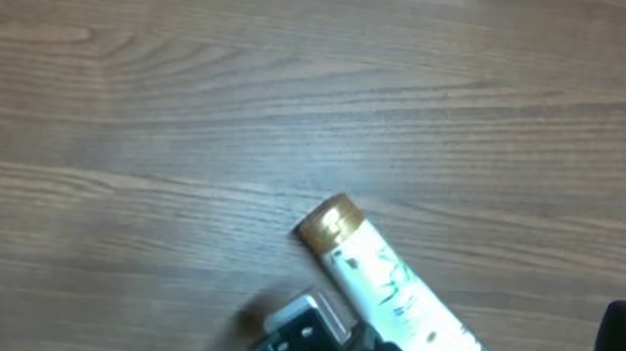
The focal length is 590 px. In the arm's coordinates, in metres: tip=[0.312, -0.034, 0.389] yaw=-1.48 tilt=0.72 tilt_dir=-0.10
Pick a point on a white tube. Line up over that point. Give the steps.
White tube: at (395, 304)
Spot straight below the gripper: (192, 287)
Gap right in the picture ≈ 0.148 m
Gap up in the picture ≈ -0.010 m
Picture right, in the arm's axes = (cos(yaw), sin(yaw)) = (cos(-1.48), sin(-1.48)) = (0.091, -0.996)
Picture up, in the arm's axes = (-sin(yaw), cos(yaw)) = (0.996, 0.091)
Move = gap right × picture right + gap up × picture up = 0.148 × (0.091, -0.996) + (-0.010) × (0.996, 0.091) = (0.004, -0.148) m
Goal = tip + move = (0.312, -0.034) + (0.004, -0.148) = (0.316, -0.182) m
Distance to move = √(0.004² + (-0.148)²) = 0.148 m
Already lined up (within 0.02 m)? 0.148 ≥ 0.02, so no
